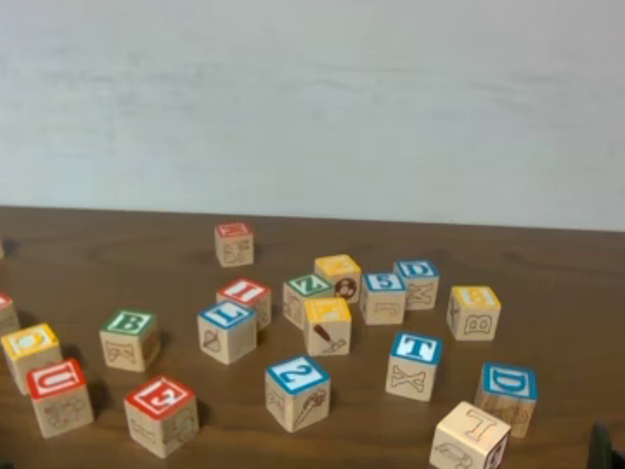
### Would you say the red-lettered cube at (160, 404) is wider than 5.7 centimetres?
no

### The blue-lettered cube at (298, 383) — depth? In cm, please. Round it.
33

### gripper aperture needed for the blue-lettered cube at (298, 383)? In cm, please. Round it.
4

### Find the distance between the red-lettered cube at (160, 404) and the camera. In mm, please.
314

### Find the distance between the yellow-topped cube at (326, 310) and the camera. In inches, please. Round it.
16

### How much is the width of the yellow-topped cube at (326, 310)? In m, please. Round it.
0.03

